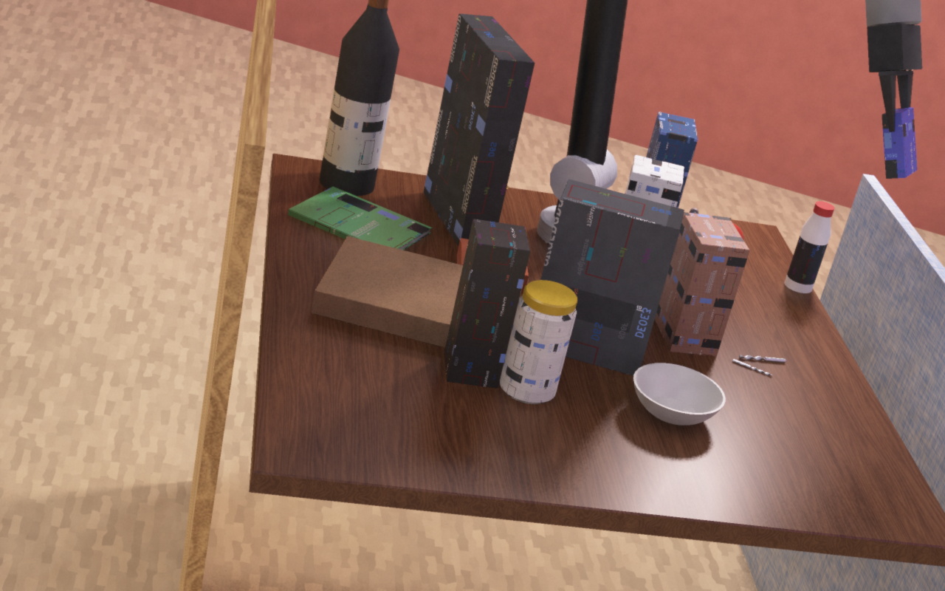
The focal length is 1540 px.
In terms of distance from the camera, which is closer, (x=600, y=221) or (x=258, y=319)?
(x=600, y=221)

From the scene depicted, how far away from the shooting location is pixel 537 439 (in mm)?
1882

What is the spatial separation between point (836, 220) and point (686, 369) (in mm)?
2601

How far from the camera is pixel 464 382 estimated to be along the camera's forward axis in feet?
6.430

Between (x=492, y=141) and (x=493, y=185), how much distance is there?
0.238 feet

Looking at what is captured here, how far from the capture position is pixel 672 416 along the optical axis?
1.939 m

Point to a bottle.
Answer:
(810, 249)

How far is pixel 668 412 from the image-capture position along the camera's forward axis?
6.353 ft

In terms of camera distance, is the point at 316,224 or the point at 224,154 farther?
the point at 224,154

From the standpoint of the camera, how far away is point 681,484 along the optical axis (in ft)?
6.085

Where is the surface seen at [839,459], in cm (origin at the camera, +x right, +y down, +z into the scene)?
(47.2, 21.0, 198.1)

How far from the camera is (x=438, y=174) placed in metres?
2.392

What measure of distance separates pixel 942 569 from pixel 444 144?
0.958 meters

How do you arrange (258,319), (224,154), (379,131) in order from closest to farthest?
(379,131)
(258,319)
(224,154)

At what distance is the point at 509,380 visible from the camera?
194.3cm

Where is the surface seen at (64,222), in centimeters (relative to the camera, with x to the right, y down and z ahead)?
(-94.1, -16.8, 355.2)

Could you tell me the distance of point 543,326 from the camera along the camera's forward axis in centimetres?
189.2

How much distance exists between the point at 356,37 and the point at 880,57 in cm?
75.7
